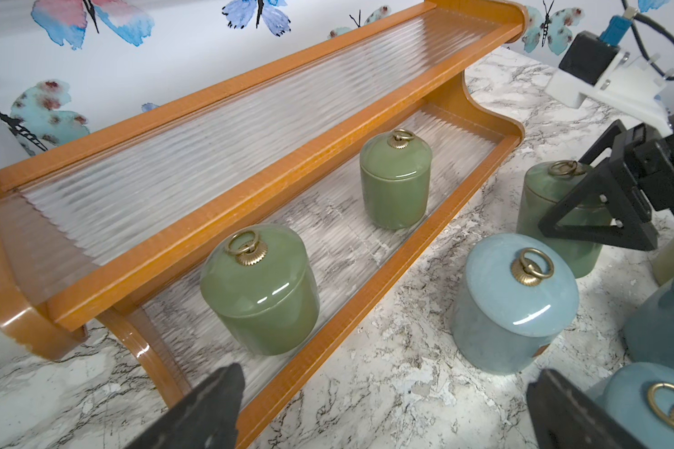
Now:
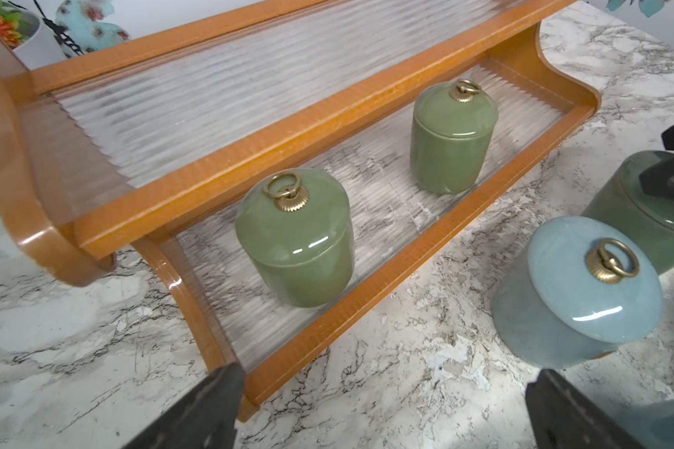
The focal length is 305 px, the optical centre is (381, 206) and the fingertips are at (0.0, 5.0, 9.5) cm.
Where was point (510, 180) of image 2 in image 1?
[455, 208]
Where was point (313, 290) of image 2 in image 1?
[281, 336]
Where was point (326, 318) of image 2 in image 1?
[296, 361]
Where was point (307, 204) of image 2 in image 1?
[266, 256]
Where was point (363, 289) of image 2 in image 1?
[329, 328]
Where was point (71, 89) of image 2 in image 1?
[37, 182]
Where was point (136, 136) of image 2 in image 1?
[101, 218]
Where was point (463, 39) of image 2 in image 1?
[403, 91]
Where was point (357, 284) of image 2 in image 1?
[324, 325]
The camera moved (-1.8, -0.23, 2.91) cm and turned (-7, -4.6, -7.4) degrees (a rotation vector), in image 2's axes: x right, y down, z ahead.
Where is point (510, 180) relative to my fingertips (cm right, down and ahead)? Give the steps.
Match in image 1: (455, 208)
Lens distortion: small
With the camera's turn undone = (455, 208) rotated by (7, 4.6, 7.4) degrees = (483, 182)
Shift in x = 483 − 510 = -27 px
Pixels from centre = 483 − 381 = 102 px
Depth = (focal length × move right − pixels from centre × move ahead) ÷ shift = (305 × (-1.8) − 102 × 2.91) ÷ (-27) = (-549 − 296.82) ÷ (-27) = -845.82 ÷ (-27) = 31.3 cm
Right of the camera ≈ 13.2 cm
Down from the camera ≈ -2.5 cm
Offset = (right, down, depth) − fingertips = (13.2, -2.5, 31.3) − (0.0, 5.0, 9.5) = (13.2, -7.5, 21.8) cm
Between the fingers? no
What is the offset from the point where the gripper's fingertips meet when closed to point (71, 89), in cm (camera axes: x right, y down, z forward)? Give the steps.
Match in image 1: (37, 182)
Lens distortion: small, but non-square pixels can throw off triangulation
Estimated depth ≈ 17.4 cm
Right of the camera ≈ -17.8 cm
Down from the camera ≈ -6.3 cm
Offset = (right, down, depth) − fingertips = (-17.8, -6.3, 17.4) − (0.0, 5.0, 9.5) = (-17.8, -11.3, 7.9) cm
Between the fingers? no
